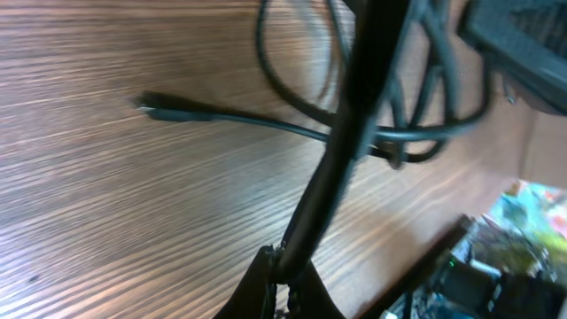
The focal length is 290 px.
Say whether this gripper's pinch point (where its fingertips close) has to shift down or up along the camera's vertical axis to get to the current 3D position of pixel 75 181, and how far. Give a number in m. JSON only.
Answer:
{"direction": "up", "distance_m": 0.024}

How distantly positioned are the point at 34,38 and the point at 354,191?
25.2 cm

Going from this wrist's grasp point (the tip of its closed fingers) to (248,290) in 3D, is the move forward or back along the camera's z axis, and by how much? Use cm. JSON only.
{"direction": "back", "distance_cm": 3.0}

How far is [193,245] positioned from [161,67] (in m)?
0.11

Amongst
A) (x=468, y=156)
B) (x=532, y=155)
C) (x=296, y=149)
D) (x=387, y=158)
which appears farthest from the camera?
(x=532, y=155)

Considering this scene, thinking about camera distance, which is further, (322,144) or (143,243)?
(322,144)

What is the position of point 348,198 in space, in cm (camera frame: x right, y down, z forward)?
(6.3, 3.7, 28.0)

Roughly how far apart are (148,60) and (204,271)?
13.6 cm

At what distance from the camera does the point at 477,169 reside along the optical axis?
0.52 meters

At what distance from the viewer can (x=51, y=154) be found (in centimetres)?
12.6

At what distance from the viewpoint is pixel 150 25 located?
0.14 meters

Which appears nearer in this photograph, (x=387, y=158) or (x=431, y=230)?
(x=387, y=158)

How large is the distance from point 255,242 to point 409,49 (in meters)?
0.24

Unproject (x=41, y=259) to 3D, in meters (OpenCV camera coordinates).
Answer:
(-0.114, 0.046, 0.133)

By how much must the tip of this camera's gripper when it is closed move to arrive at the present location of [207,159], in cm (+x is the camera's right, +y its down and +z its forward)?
(-4.5, -3.4, 8.0)

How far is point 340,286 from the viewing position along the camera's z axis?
1.031 feet

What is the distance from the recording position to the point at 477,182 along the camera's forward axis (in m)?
0.54

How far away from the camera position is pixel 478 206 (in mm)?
587

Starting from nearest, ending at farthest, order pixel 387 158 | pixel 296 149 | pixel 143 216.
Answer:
pixel 143 216 → pixel 296 149 → pixel 387 158

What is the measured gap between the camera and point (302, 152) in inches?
8.83

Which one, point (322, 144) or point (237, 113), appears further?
point (322, 144)

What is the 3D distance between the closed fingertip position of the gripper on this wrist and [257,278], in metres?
0.03

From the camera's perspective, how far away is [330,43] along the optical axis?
21.4 cm

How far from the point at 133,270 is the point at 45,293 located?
3.9 cm

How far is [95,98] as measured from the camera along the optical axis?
0.13 metres

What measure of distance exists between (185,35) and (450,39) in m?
0.31

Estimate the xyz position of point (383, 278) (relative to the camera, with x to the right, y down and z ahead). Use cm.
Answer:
(13.1, 15.7, 38.0)
